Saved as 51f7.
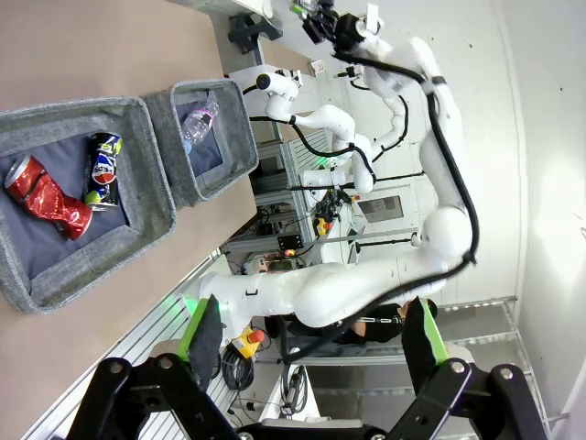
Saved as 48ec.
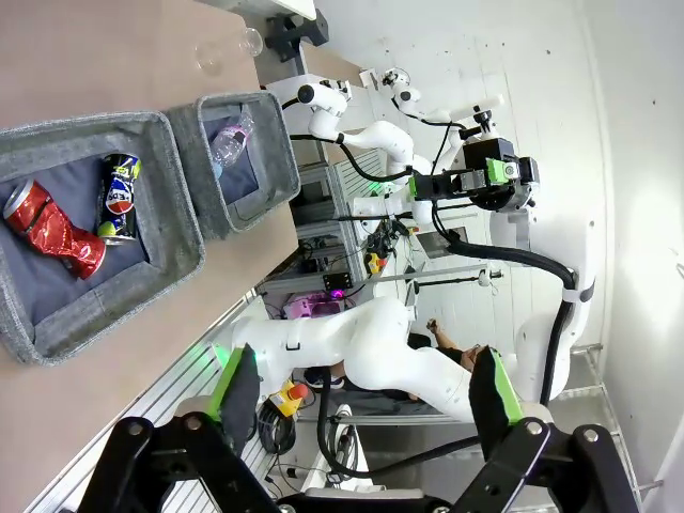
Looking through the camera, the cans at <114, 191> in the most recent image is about 40.3 cm away.
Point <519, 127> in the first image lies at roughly 296.9 cm from the camera.
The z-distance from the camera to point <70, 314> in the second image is 36.3 cm.
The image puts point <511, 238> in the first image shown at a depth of 338.4 cm.
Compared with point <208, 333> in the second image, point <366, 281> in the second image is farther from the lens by 120.0 cm.
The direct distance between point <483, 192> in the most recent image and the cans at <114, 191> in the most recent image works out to 43.9 cm.
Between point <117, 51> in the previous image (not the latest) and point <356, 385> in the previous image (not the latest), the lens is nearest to point <117, 51> in the previous image (not the latest).
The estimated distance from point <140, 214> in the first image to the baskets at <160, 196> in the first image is 5.3 cm.
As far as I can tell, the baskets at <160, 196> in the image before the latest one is 50.0 cm from the camera.
